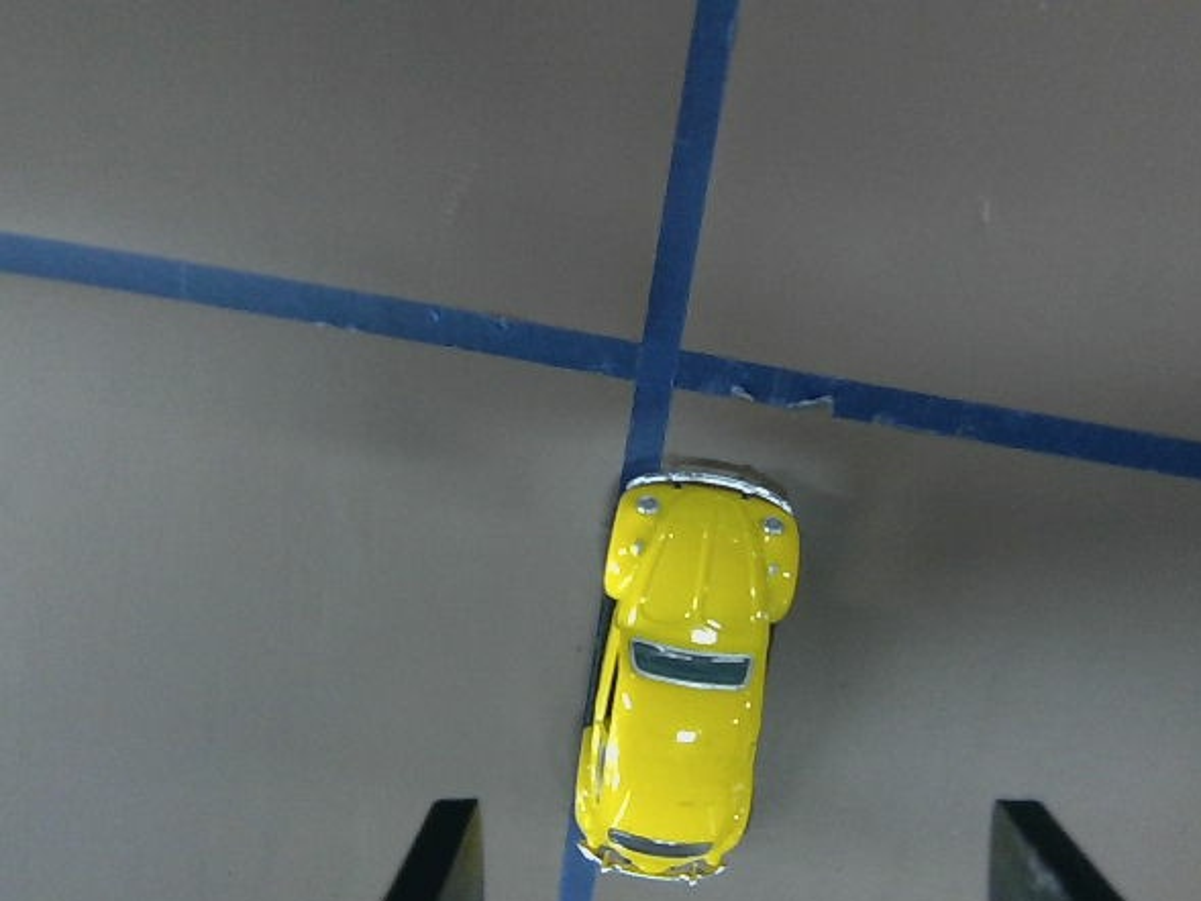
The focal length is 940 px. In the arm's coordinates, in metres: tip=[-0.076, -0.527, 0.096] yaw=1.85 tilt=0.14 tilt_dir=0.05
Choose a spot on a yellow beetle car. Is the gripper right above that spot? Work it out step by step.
Yellow beetle car: at (700, 579)
Where the gripper would land: (719, 677)
Gap right in the image ≈ -0.004 m
Gap up in the image ≈ 0.021 m
Image right, in the arm's axes = (cos(yaw), sin(yaw)) = (cos(1.85), sin(1.85)) = (-0.276, 0.961)
Image up, in the arm's axes = (-sin(yaw), cos(yaw)) = (-0.961, -0.276)
Move = gap right × image right + gap up × image up = -0.004 × (-0.276, 0.961) + 0.021 × (-0.961, -0.276) = (-0.019, -0.010) m
Target = tip + move = (-0.076, -0.527) + (-0.019, -0.010) = (-0.095, -0.537) m
Distance to move = √((-0.019)² + (-0.010)²) = 0.021 m
Lined up (within 0.02 m)? 0.021 ≥ 0.02, so no
